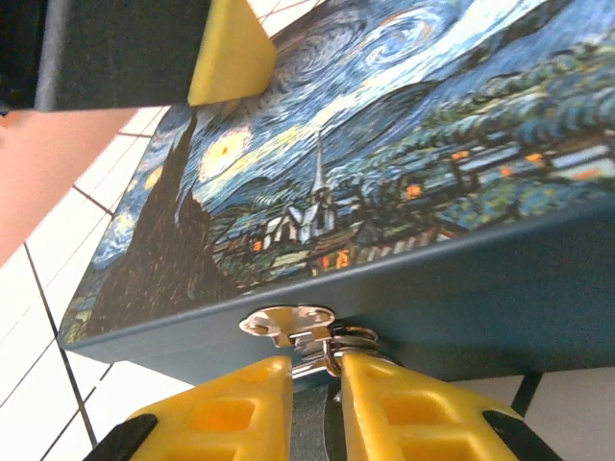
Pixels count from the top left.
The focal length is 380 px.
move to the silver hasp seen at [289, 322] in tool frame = Left by 0.006 m, then up by 0.019 m, then back by 0.003 m
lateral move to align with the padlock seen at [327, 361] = Right by 0.003 m
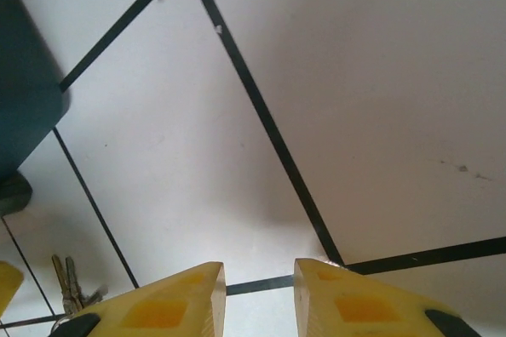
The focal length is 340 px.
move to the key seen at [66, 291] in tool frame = Left by 0.107 m, then down by 0.081 m, then forward by 0.065 m
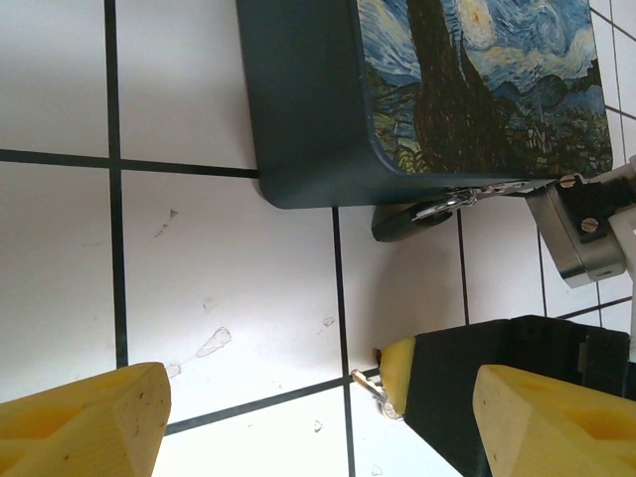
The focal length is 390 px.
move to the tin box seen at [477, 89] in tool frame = Right by 0.056 m, then up by 0.059 m, then forward by 0.080 m
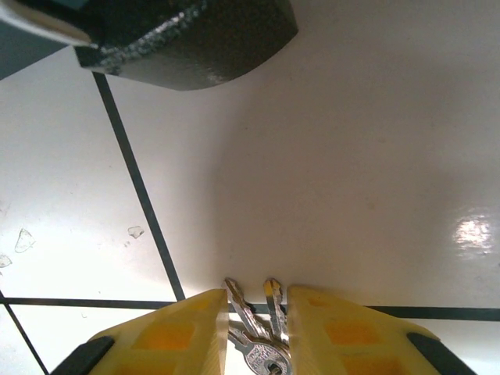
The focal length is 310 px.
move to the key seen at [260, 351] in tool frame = Right by 0.002 m, then down by 0.023 m, then forward by 0.001 m
